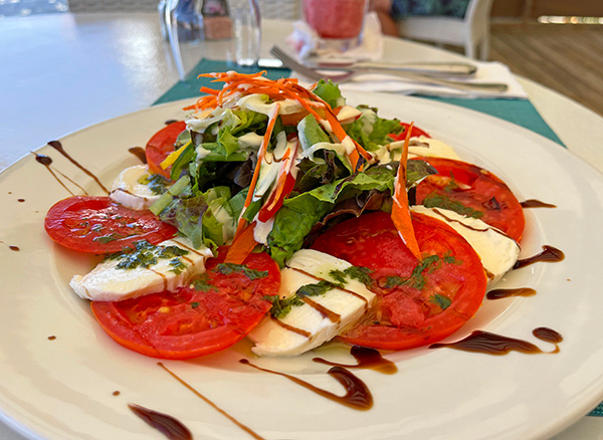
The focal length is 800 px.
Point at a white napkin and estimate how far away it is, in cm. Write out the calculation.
Position in the image: (442, 90)
Edges: (340, 86), (517, 82)
Span in the image = √((517 - 340)² + (86 - 82)²) = 177 px
True span ≈ 13.7 cm
Depth = focal length · true span / span in the image = 800 · 13.7 / 177 = 61.9 cm
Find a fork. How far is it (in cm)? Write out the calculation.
Position in the image: (401, 74)
Edges: (270, 52), (506, 90)
Span in the image = √((506 - 270)² + (90 - 52)²) = 239 px
True span ≈ 18.6 cm
Depth = focal length · true span / span in the image = 800 · 18.6 / 239 = 62.3 cm
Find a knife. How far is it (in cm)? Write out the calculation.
Position in the image: (384, 66)
Edges: (257, 62), (476, 68)
Span in the image = √((476 - 257)² + (68 - 62)²) = 219 px
True span ≈ 17.4 cm
Depth = focal length · true span / span in the image = 800 · 17.4 / 219 = 63.6 cm
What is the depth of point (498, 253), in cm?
43.0
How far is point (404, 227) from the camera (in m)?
0.425
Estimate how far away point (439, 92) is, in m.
0.611
